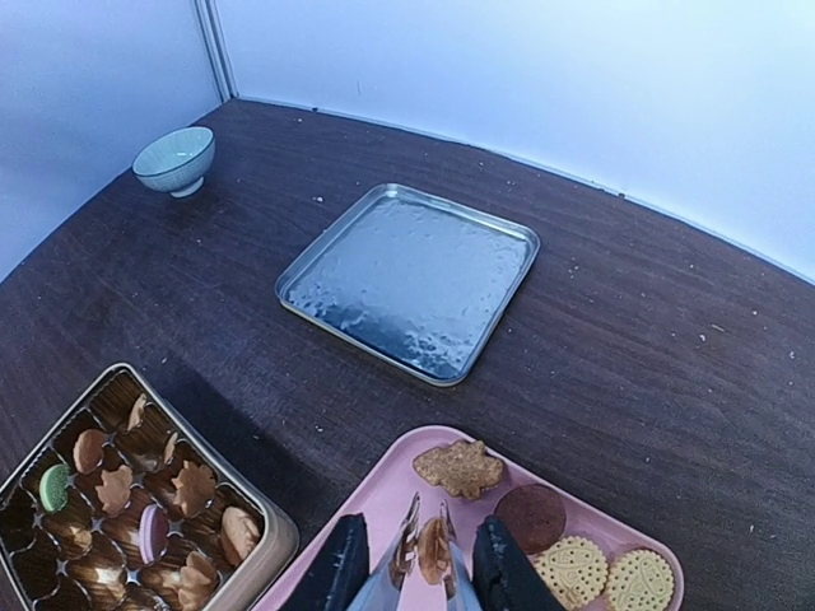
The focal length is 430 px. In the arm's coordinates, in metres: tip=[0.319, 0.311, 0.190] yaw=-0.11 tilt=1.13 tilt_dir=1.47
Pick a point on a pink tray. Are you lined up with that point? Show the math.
Pink tray: at (383, 495)
Where the gripper would land if lowered vertically: (431, 583)
Offset right in the picture: about -0.028 m
Offset up in the picture: about 0.057 m
Picture right, in the arm's axes = (cos(yaw), sin(yaw)) = (cos(-0.11), sin(-0.11)) = (0.994, -0.110)
Picture up, in the arm's axes = (-sin(yaw), cos(yaw)) = (0.110, 0.994)
Move = offset right * picture right + offset up * picture up = -0.028 * (0.994, -0.110) + 0.057 * (0.110, 0.994) = (-0.022, 0.060) m
Target = tip + move = (0.319, 0.311) + (-0.022, 0.060) = (0.297, 0.371) m
Distance to move = sqrt((-0.022)^2 + 0.060^2) = 0.064 m
Lined up (within 0.02 m)? 0.064 >= 0.02, so no
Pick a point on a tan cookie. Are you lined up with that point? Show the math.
Tan cookie: at (460, 467)
Where the gripper would land if lowered vertically: (431, 583)
Offset right in the picture: about 0.020 m
Offset up in the picture: about 0.072 m
Picture right, in the arm's axes = (cos(yaw), sin(yaw)) = (cos(-0.11), sin(-0.11)) = (0.994, -0.110)
Picture up, in the arm's axes = (-sin(yaw), cos(yaw)) = (0.110, 0.994)
Move = offset right * picture right + offset up * picture up = 0.020 * (0.994, -0.110) + 0.072 * (0.110, 0.994) = (0.028, 0.069) m
Target = tip + move = (0.319, 0.311) + (0.028, 0.069) = (0.347, 0.380) m
Distance to move = sqrt(0.028^2 + 0.069^2) = 0.074 m
Lined up (within 0.02 m)? 0.074 >= 0.02, so no
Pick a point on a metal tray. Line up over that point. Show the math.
Metal tray: at (414, 274)
Where the gripper would land if lowered vertically: (431, 583)
Offset right in the picture: about -0.007 m
Offset up in the picture: about 0.250 m
Picture right, in the arm's axes = (cos(yaw), sin(yaw)) = (cos(-0.11), sin(-0.11)) = (0.994, -0.110)
Picture up, in the arm's axes = (-sin(yaw), cos(yaw)) = (0.110, 0.994)
Move = offset right * picture right + offset up * picture up = -0.007 * (0.994, -0.110) + 0.250 * (0.110, 0.994) = (0.021, 0.249) m
Target = tip + move = (0.319, 0.311) + (0.021, 0.249) = (0.340, 0.560) m
Distance to move = sqrt(0.021^2 + 0.249^2) = 0.250 m
Lined up already (within 0.02 m)? 0.250 >= 0.02, so no
